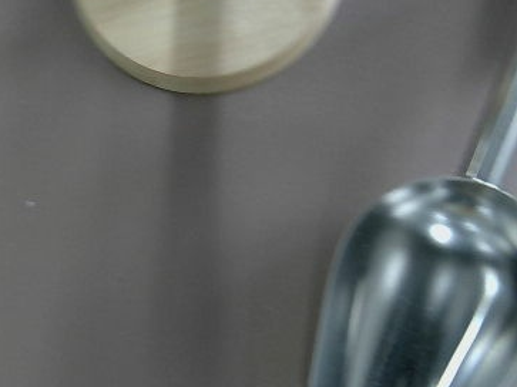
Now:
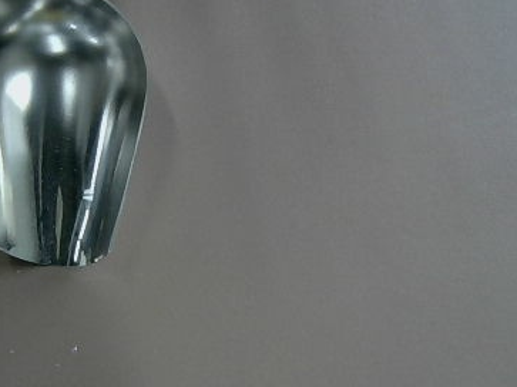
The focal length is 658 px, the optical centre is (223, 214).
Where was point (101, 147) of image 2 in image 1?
[462, 359]
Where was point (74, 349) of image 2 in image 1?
out of view
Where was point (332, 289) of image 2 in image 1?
out of view
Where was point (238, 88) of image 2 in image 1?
out of view
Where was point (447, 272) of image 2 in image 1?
out of view
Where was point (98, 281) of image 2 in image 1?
out of view
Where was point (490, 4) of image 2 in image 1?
out of view
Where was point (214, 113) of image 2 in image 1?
out of view
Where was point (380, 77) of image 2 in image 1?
out of view
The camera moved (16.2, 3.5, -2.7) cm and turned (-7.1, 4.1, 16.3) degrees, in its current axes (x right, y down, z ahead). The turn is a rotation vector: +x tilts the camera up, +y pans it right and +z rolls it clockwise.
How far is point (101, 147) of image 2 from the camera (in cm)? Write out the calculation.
Match in image 1: (462, 359)
Lens distortion: small
With the camera's turn undone = (462, 359) rotated by (7.1, -4.1, -16.3) degrees = (426, 211)
Disparity in x = 426 − 101 = 325 px
Pixels from centre = 426 − 223 = 203 px
Depth = (focal length × move right − pixels from centre × move ahead) ÷ disparity = (658 × 16.2 − 203 × (-2.7)) ÷ 325 = (10659.6 − (-548.1)) ÷ 325 = 11207.7 ÷ 325 = 34.5 cm
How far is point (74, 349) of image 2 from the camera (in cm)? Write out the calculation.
Match in image 1: out of view, so can't triangulate
Depth ≈ 36.8 cm
